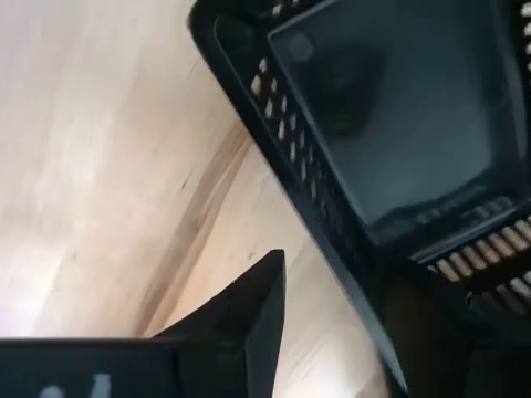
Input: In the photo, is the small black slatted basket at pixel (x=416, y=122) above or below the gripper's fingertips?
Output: above
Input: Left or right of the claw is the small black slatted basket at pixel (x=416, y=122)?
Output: right
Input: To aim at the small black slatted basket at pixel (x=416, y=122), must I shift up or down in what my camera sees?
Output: up
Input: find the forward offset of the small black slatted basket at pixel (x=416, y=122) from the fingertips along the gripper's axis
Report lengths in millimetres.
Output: about 62 millimeters
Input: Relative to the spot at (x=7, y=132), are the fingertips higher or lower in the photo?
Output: lower
